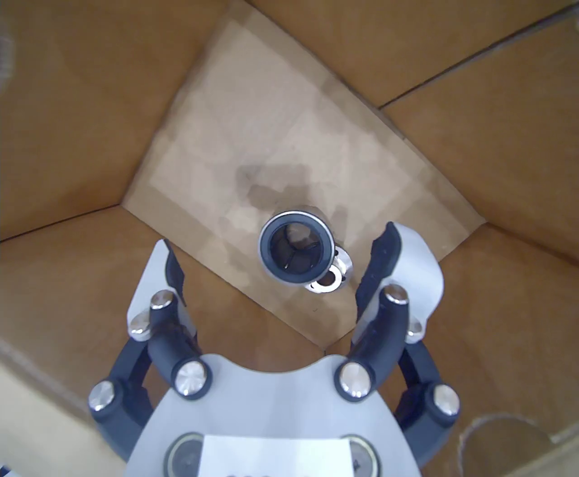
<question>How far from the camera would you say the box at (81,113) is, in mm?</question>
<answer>About 118 mm from the camera.</answer>
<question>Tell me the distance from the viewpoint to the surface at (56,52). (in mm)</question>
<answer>Around 85 mm.</answer>
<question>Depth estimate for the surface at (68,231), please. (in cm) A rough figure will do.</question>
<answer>16 cm from the camera.</answer>
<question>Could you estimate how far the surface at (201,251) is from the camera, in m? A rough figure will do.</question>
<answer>I'd estimate 0.23 m.</answer>
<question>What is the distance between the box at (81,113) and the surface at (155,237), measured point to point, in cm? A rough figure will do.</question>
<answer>It's about 13 cm.</answer>
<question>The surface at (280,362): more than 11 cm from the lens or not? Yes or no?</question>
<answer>yes</answer>
